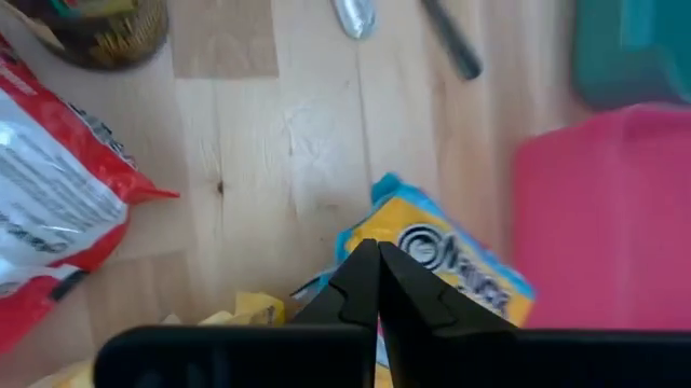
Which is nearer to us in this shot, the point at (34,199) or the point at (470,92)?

The point at (34,199)

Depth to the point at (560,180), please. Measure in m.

0.194 meters

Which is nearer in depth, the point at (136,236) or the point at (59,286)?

The point at (59,286)

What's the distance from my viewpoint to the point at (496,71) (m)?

0.226 meters

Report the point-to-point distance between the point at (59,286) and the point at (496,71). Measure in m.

0.250 meters

